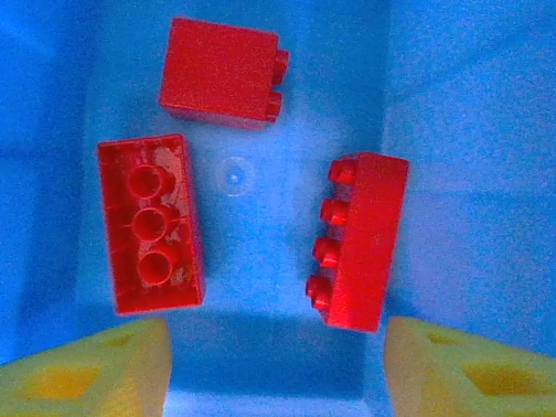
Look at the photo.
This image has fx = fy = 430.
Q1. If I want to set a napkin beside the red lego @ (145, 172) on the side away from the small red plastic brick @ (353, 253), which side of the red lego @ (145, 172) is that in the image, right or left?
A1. left

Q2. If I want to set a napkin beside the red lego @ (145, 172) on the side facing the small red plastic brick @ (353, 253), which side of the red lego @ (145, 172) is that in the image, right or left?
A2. right

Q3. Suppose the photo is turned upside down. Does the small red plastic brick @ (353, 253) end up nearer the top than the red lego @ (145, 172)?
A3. yes

